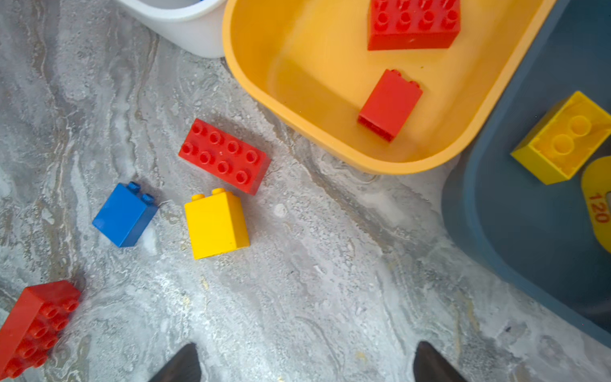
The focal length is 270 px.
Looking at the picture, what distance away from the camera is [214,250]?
0.19m

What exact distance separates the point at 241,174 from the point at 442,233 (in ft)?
0.51

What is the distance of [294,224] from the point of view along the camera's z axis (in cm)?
21.5

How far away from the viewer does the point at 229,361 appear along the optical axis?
20.6cm

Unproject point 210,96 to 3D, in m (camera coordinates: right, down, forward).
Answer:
(-0.081, -0.076, 0.237)

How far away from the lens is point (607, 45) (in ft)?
0.67

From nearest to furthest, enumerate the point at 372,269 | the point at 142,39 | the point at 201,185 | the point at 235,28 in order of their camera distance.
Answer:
the point at 235,28, the point at 372,269, the point at 201,185, the point at 142,39

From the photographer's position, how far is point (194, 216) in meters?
0.19

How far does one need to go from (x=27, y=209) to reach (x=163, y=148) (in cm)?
13.5

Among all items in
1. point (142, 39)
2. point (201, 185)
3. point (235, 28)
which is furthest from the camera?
point (142, 39)

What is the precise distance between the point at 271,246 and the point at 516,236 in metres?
0.18

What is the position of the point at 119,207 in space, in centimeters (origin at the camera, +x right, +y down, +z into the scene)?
(-14.8, 1.2, 21.5)

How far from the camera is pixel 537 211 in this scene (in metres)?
0.19

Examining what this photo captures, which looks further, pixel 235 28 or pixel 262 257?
pixel 262 257

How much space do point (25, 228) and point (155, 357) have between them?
160 mm

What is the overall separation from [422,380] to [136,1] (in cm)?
24.0

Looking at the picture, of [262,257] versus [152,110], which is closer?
[262,257]

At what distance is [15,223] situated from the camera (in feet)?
0.79

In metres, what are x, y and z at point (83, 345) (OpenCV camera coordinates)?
(-0.184, 0.120, 0.219)

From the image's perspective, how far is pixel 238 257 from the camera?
216 millimetres

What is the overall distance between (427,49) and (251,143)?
0.16m

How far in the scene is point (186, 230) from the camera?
8.79 inches

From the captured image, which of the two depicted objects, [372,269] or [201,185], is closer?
[372,269]
